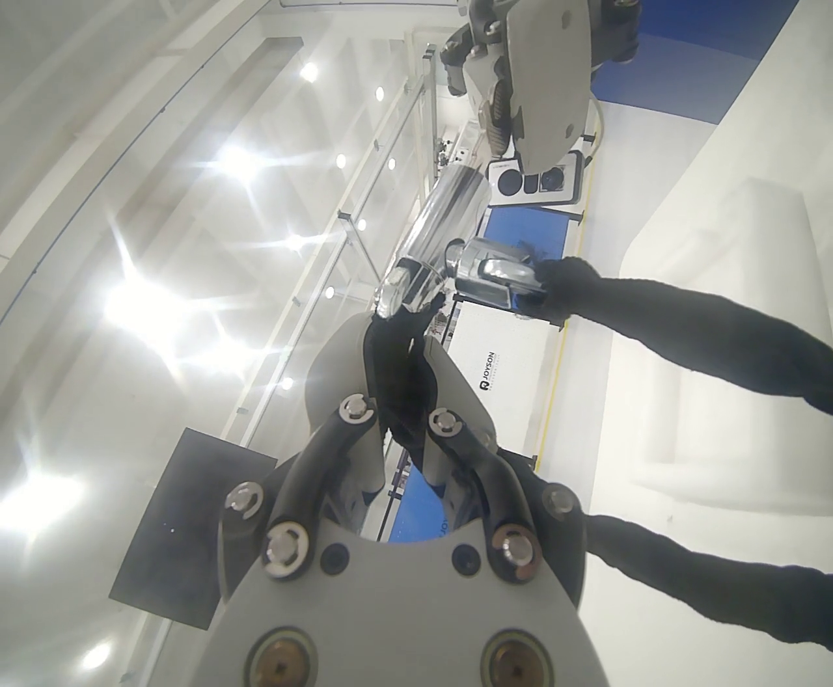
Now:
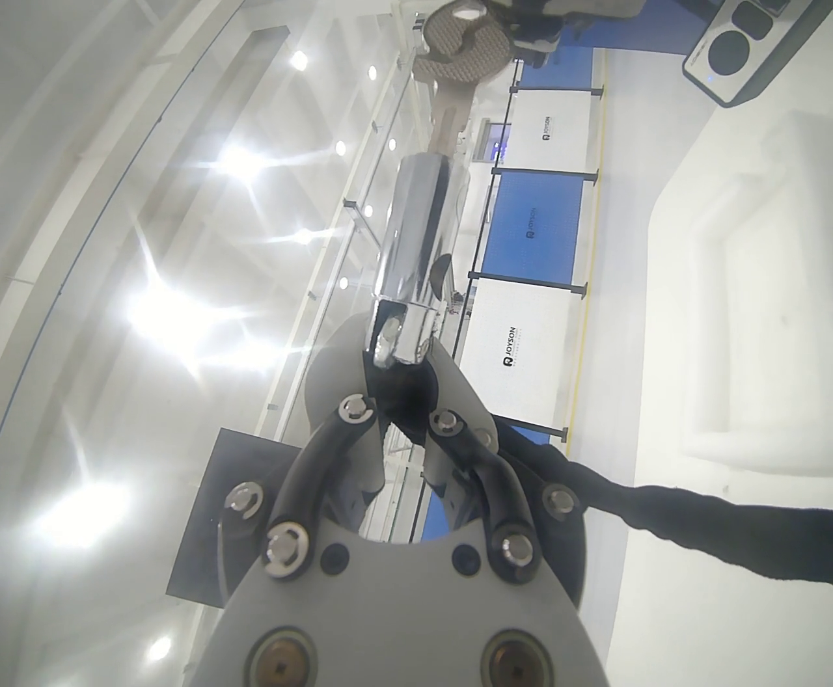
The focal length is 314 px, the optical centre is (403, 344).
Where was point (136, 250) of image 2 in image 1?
[120, 237]
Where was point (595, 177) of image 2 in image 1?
[580, 217]
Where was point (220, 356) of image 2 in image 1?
[194, 354]
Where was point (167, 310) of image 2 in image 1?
[144, 301]
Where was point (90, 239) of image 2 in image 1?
[74, 220]
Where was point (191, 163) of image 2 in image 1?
[188, 157]
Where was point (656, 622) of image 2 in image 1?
[601, 647]
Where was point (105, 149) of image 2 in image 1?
[102, 132]
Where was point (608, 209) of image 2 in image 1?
[589, 248]
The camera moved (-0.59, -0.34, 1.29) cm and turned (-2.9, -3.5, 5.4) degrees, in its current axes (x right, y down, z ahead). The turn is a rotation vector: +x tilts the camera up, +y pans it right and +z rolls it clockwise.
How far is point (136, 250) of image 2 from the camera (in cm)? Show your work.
In image 1: (120, 237)
Lens distortion: too large to triangulate
Depth by eye: about 286.7 cm
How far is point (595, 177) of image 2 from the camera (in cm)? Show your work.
In image 1: (580, 217)
Lens distortion: small
With the camera's turn undone = (580, 217) rotated by (2.9, 3.5, -5.4) degrees = (596, 175)
Disparity in y = 175 - 177 = -2 px, too small to triangulate
Depth by eye: about 324.4 cm
